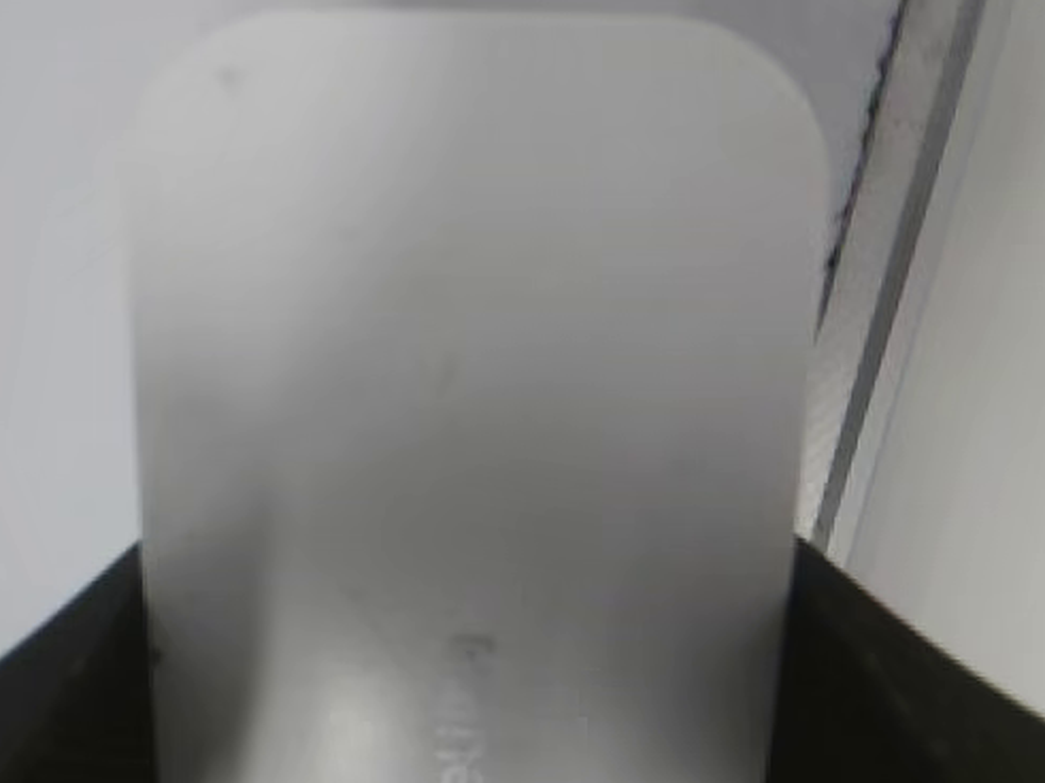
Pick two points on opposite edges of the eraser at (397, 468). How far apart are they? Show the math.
Actual size ≈ 6.2 cm
Opposite edges: (139, 468), (797, 468)
Size in the image = 797 − 139 = 658 px
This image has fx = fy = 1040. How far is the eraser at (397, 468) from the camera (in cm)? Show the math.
Distance = focal length × actual size ÷ size in the image = 1040 × 6.2 ÷ 658 = 9.8 cm
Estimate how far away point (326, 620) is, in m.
0.10
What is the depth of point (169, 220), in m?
0.09
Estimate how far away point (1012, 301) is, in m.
0.21
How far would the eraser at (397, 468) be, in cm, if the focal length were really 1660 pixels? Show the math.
Distance = focal length × actual size ÷ size in the image = 1660 × 6.2 ÷ 658 = 15.6 cm
